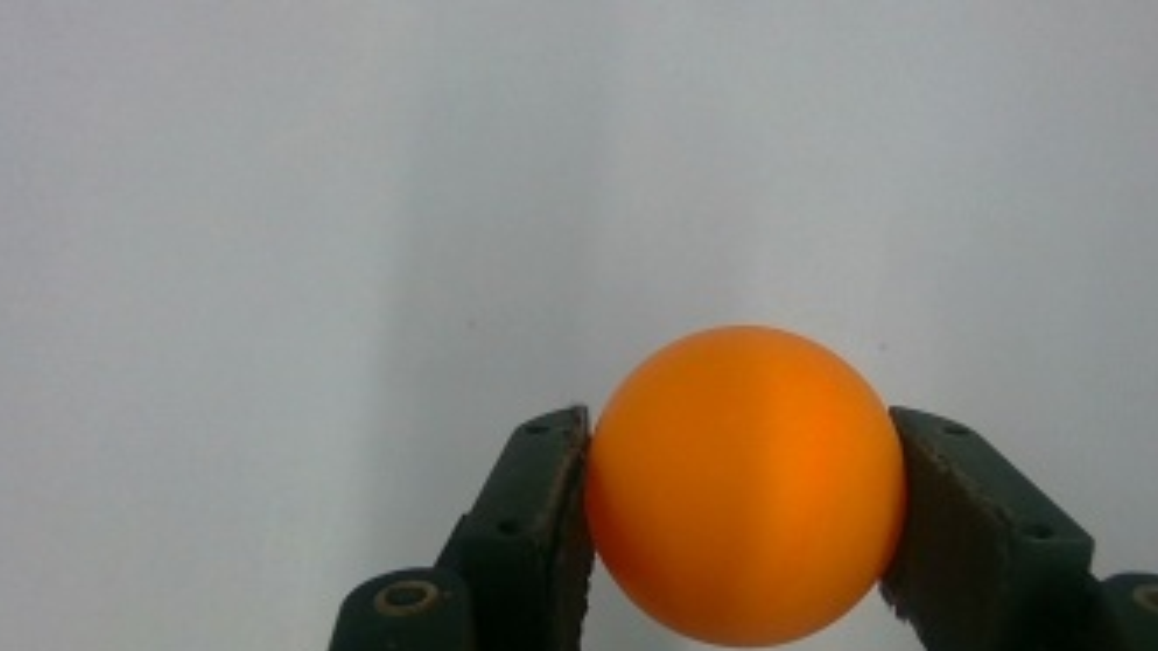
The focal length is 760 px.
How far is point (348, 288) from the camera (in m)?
0.250
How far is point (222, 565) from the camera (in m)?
0.250
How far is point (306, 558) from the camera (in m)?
0.246
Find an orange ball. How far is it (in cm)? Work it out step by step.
Pixel: (746, 460)
Endpoints: (633, 374), (858, 599)
Span in pixels = sqrt((858 - 633)**2 + (599 - 374)**2) = 318 px
True span ~ 3.3 cm
Depth = focal length * true span / span in pixels = 760 * 3.3 / 318 = 7.9 cm
